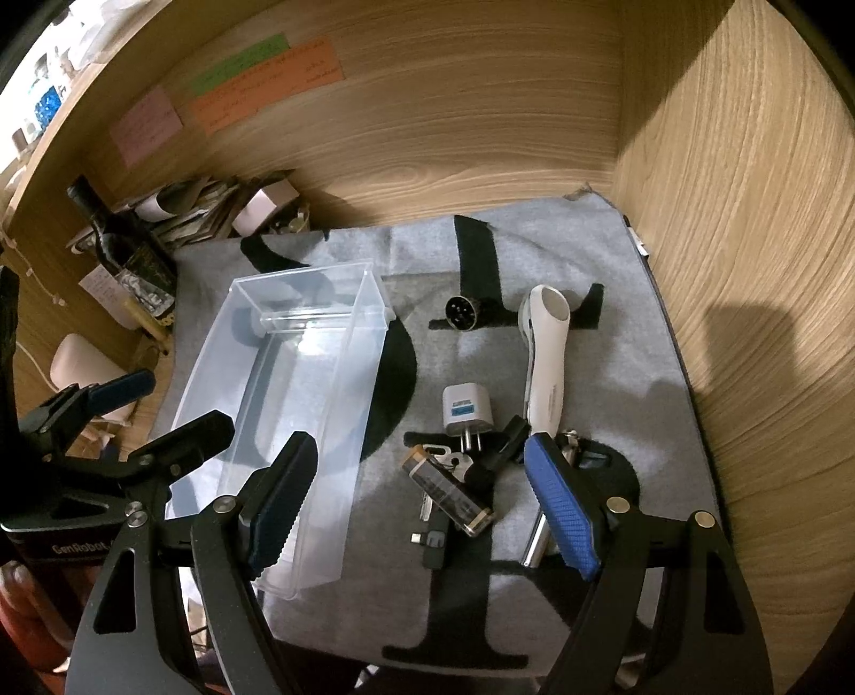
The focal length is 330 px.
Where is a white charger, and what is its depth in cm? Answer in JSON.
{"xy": [467, 414], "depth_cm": 22.0}
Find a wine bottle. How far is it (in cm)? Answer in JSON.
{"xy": [153, 290], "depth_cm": 30.3}
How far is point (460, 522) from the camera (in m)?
0.203
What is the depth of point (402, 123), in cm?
32.0
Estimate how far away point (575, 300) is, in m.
0.291
